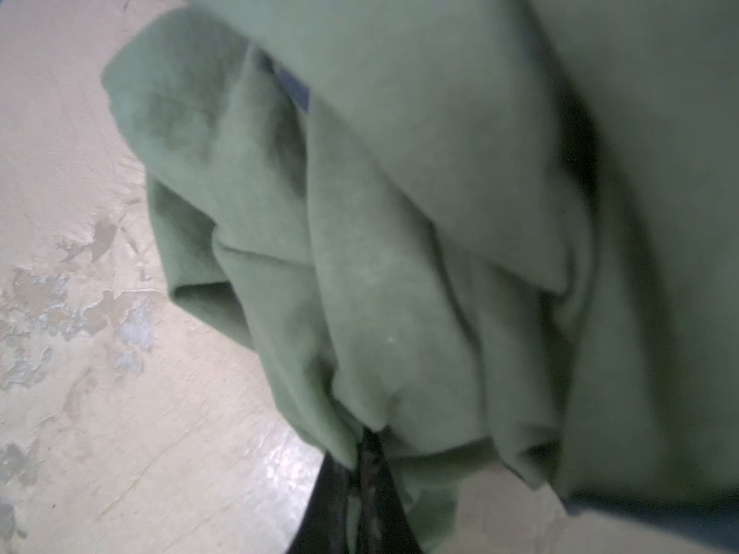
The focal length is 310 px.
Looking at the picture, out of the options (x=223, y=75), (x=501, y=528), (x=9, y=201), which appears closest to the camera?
(x=223, y=75)

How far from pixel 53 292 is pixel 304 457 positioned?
144mm

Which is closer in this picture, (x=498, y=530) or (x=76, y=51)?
(x=498, y=530)

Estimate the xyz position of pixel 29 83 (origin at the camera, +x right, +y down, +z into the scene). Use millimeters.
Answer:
(-214, -114, 184)

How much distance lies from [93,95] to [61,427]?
6.56 inches

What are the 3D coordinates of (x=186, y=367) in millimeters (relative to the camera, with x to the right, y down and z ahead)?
(-74, 34, 123)

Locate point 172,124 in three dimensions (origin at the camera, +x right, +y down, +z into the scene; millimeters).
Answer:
(-47, -34, 71)

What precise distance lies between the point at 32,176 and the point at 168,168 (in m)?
0.171

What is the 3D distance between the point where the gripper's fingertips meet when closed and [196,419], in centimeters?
6.5

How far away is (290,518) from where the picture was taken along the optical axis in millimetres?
104

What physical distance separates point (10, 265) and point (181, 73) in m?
0.167

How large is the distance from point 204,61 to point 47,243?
5.99 inches

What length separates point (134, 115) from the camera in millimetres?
71

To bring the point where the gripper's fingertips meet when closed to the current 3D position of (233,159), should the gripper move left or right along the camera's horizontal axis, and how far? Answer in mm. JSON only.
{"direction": "left", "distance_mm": 24}

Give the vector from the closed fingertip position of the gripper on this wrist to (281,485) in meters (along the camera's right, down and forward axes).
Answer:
(-0.025, 0.018, 0.013)

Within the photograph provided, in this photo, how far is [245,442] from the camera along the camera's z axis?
0.369 ft

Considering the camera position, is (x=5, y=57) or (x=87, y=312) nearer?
(x=87, y=312)

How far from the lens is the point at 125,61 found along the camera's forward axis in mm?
73

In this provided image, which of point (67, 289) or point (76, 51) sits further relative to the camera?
point (76, 51)

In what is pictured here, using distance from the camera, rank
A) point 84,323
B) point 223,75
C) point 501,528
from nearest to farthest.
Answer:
point 223,75
point 501,528
point 84,323

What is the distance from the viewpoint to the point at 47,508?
4.66 inches

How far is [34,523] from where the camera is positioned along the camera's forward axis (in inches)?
4.64

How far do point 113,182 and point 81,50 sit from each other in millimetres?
103

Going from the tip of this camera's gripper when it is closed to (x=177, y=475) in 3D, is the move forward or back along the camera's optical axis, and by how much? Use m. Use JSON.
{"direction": "forward", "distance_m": 0.019}

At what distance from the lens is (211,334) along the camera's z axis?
12.5cm

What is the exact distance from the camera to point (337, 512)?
0.210 ft

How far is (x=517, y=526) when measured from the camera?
9.5 centimetres
